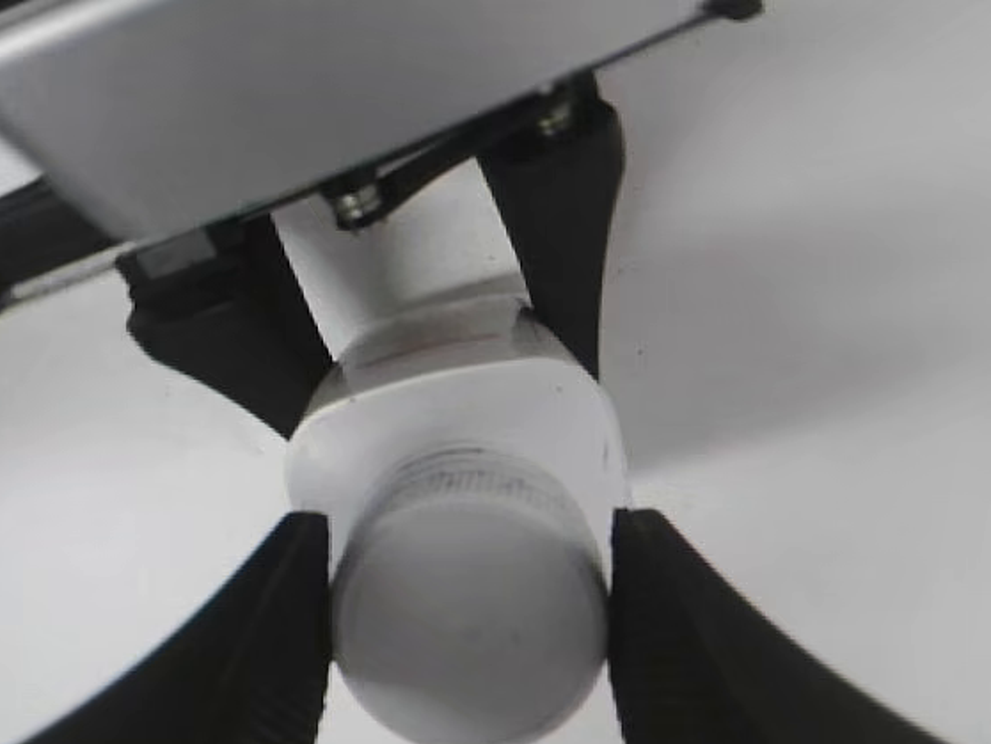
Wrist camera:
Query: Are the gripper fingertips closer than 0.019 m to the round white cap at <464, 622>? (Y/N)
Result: Y.
